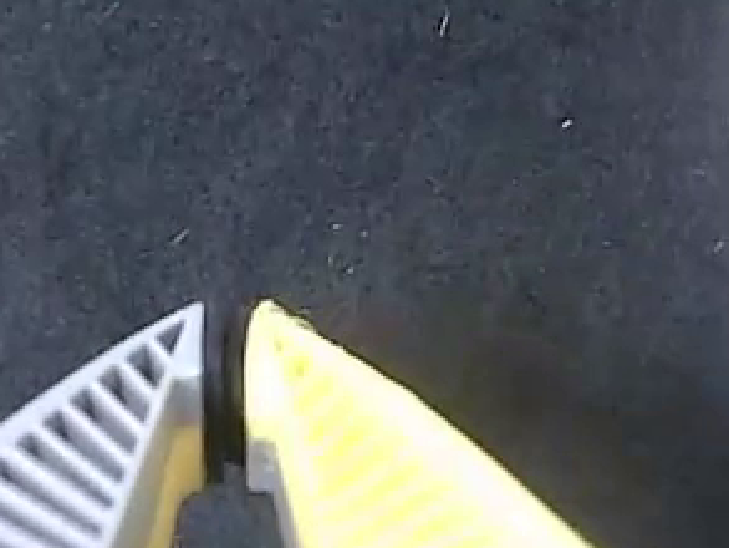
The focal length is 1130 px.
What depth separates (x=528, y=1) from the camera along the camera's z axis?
18.1 cm

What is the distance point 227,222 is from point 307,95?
0.079 ft

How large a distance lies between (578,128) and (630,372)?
3.8 cm

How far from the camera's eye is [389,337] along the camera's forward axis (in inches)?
6.56

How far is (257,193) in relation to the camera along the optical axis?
0.171 metres

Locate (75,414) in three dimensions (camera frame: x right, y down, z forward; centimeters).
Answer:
(-2.8, 1.4, 11.1)

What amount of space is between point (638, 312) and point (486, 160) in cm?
3.1

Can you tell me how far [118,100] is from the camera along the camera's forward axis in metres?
0.175

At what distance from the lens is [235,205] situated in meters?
0.171

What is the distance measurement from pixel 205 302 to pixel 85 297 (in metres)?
0.018

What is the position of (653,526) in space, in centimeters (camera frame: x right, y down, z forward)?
(3.9, 3.4, 16.2)

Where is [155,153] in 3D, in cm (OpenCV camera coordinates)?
(-3.2, -1.9, 17.3)

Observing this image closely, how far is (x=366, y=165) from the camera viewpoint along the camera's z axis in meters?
0.173

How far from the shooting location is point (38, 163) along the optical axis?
17.2 cm

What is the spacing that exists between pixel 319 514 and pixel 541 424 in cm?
6.7

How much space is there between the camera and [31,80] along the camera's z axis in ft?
0.576

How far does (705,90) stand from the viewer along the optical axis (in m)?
0.178

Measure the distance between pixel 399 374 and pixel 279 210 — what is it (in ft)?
0.099
